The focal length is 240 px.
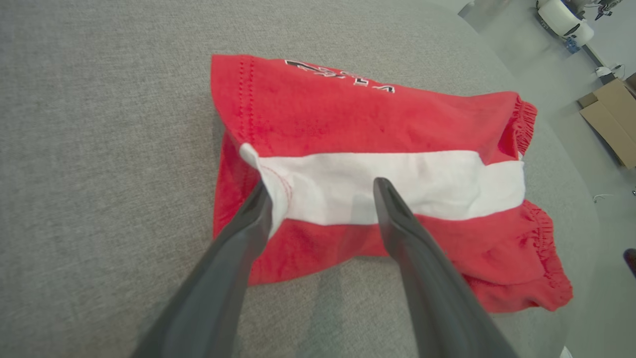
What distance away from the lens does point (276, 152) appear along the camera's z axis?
0.109 m

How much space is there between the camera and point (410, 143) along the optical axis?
0.400 feet

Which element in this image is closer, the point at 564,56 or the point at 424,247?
the point at 424,247

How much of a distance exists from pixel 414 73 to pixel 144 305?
0.281 m

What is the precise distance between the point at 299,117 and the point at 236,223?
0.190ft

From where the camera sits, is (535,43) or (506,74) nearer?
(506,74)

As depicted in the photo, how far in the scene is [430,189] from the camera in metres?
0.116

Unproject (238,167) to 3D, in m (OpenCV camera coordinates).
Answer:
(-0.041, -0.002, 0.125)

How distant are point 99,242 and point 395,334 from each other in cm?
15.6

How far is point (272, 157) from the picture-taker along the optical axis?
0.356 feet

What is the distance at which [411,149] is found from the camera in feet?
0.396

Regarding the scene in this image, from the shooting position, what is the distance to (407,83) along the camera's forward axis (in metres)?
0.238

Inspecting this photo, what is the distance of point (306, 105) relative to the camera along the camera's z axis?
0.375 ft

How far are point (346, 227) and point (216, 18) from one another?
181mm

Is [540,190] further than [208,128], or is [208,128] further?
[540,190]

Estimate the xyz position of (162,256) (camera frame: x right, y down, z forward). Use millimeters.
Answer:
(-69, 38, 106)

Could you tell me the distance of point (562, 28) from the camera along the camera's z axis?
2293 millimetres

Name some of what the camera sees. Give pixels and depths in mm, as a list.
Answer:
- leg hem (248, 151): 104 mm
